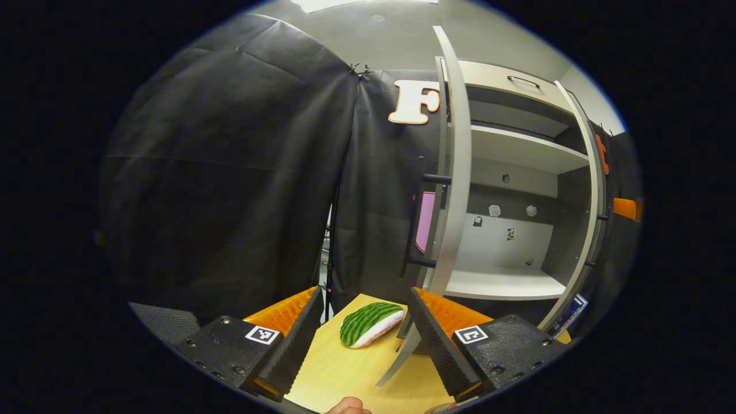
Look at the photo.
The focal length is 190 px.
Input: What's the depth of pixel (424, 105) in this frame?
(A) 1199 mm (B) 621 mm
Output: B
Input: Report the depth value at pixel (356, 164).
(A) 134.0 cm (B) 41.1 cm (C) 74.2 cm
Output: C
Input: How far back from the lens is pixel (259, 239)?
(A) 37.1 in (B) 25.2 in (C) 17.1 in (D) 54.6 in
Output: C
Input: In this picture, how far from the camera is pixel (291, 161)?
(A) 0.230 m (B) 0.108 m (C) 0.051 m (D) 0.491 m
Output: D
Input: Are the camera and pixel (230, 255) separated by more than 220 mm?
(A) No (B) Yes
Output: B
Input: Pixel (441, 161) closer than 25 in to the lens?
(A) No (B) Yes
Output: B
